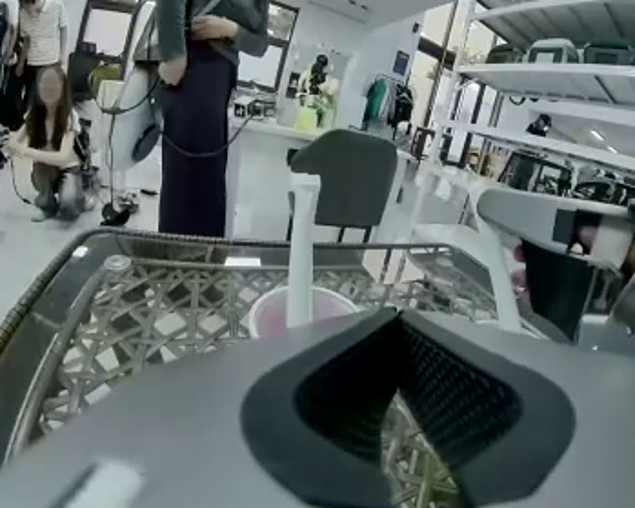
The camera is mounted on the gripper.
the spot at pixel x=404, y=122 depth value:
4774 millimetres.
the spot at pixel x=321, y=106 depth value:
1370 millimetres.
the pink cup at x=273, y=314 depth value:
216 millimetres.
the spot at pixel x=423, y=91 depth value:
4742 millimetres.
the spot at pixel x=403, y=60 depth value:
4175 millimetres.
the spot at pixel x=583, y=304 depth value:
134 millimetres.
